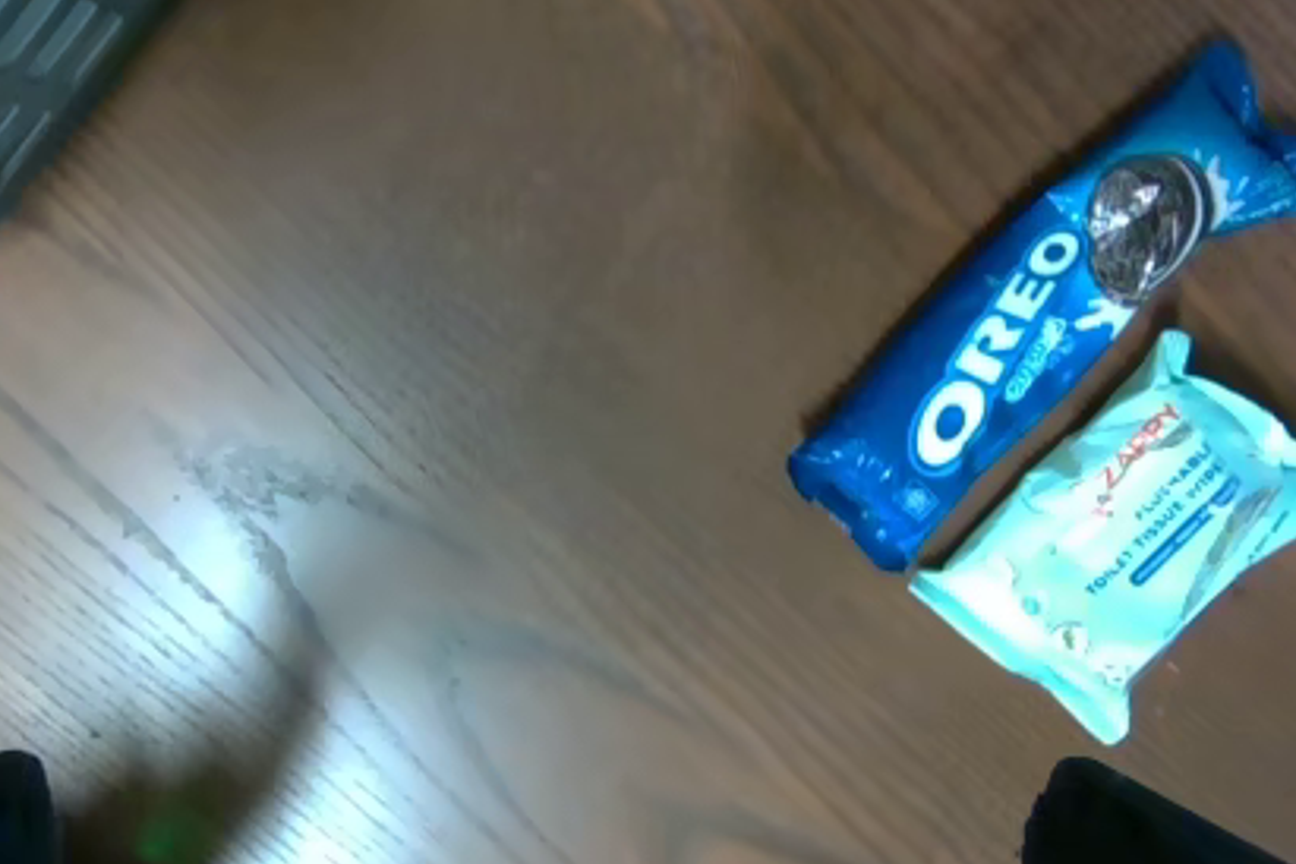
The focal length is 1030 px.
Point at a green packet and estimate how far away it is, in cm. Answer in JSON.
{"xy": [1180, 487], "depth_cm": 34.6}
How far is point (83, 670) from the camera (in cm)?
38.4
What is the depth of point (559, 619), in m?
0.379
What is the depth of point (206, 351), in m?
0.364
